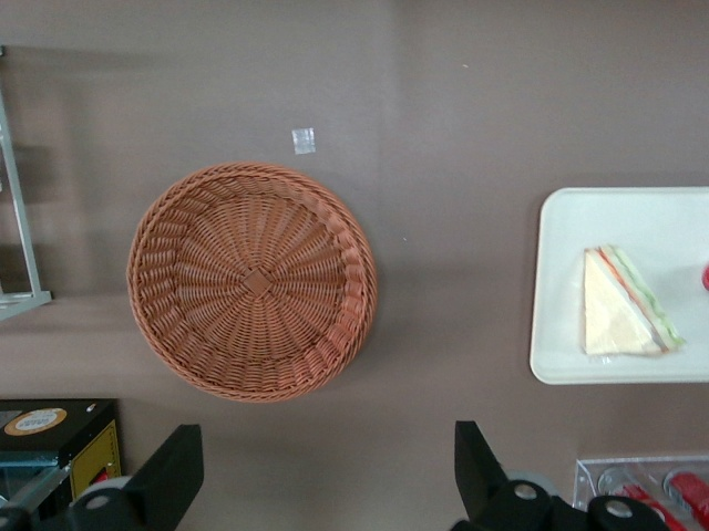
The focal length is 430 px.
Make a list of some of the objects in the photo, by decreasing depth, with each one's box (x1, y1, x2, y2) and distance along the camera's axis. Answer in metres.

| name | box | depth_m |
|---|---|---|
| clear plastic container | [573, 456, 709, 531] | 0.612 |
| red can | [598, 467, 687, 531] | 0.609 |
| sandwich | [584, 246, 685, 356] | 0.572 |
| white rectangular tray | [531, 187, 709, 384] | 0.561 |
| round wicker basket | [127, 163, 377, 403] | 0.551 |
| clear tape piece | [291, 127, 316, 155] | 0.534 |
| grey metal rack | [0, 87, 51, 321] | 0.526 |
| black and yellow box | [0, 399, 122, 519] | 0.476 |

